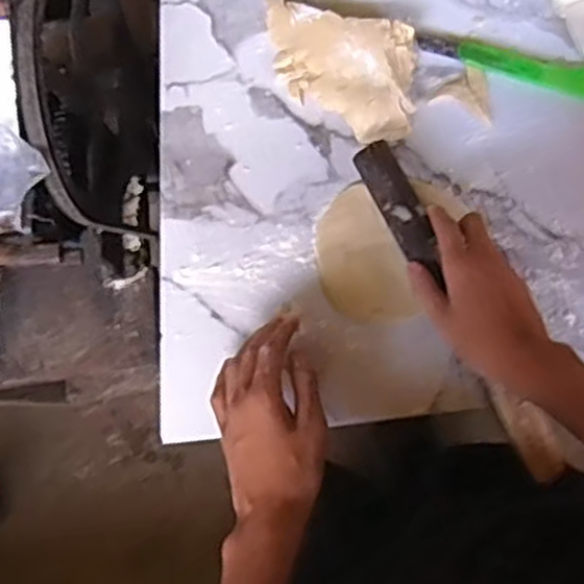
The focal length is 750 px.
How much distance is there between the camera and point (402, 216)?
61.5cm

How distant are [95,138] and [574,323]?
47.8 centimetres

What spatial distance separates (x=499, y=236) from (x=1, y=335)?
578 mm

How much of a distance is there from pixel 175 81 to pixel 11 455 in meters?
1.000

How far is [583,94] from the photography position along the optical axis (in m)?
0.665

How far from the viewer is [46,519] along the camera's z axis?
1.500m

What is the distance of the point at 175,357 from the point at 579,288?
354mm

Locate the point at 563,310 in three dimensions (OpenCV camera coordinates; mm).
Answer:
(243, 16, 638)

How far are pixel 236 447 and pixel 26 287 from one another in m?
0.466

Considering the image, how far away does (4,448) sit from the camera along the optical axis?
4.944 feet

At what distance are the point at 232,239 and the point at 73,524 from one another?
1.000 m

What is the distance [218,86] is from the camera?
2.319 feet

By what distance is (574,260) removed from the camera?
0.643 metres

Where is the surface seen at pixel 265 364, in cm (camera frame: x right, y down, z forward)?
(-1.5, 5.0, 56.9)

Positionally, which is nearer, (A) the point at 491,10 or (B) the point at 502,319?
(B) the point at 502,319

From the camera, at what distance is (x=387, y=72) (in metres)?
0.663

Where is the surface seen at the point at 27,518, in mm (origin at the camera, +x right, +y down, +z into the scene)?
(-454, 392, 1501)

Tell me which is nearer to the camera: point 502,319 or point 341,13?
point 502,319

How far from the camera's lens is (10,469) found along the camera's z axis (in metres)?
1.509

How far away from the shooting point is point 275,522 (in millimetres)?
518
